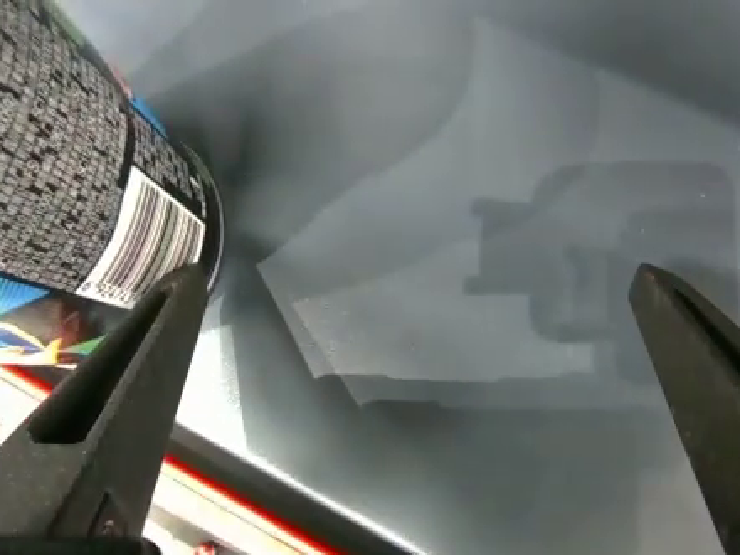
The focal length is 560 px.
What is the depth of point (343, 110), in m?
0.157
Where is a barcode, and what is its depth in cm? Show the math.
Location: (157, 243)
Endpoints: (124, 305), (172, 197)
Span in the image = √((172 − 124)² + (305 − 197)²) = 118 px
Physical span ≈ 2.6 cm
Depth = focal length × physical span ÷ span in the image = 560 × 2.6 ÷ 118 = 12.3 cm
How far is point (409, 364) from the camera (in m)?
0.142
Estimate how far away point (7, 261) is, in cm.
9.2
